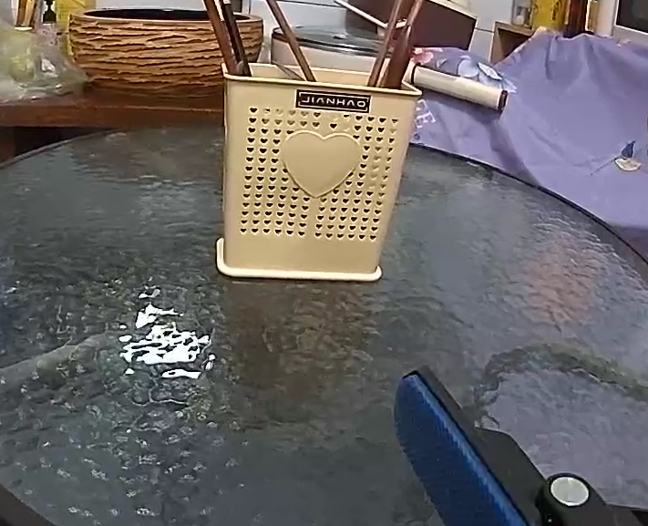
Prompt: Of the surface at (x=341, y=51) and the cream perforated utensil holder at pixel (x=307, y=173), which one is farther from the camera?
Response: The surface at (x=341, y=51)

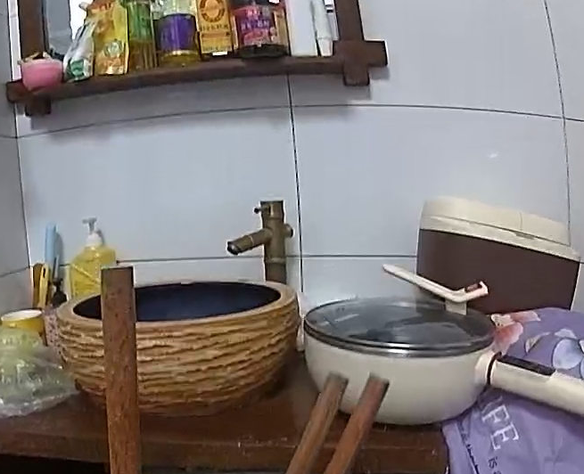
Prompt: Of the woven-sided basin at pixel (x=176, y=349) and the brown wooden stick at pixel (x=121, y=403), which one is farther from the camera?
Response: The woven-sided basin

